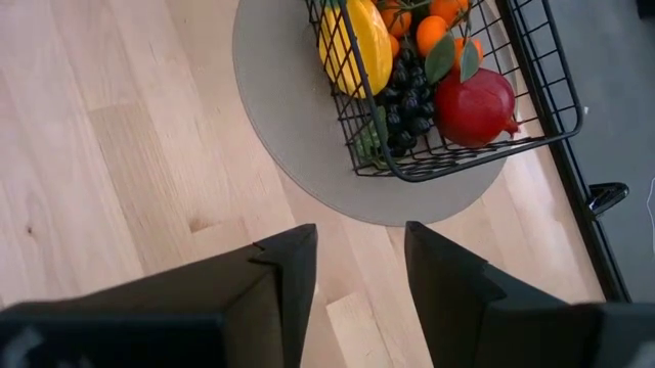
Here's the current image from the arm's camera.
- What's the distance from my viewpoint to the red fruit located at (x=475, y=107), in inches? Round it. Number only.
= 13
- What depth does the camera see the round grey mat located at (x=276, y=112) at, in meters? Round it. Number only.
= 0.34
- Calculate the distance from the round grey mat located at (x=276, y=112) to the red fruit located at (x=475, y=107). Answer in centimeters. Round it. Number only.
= 20
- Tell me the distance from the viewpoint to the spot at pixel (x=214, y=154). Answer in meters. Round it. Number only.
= 0.31
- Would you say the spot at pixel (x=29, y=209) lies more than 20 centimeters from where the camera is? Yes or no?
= yes
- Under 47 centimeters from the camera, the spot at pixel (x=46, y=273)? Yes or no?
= yes
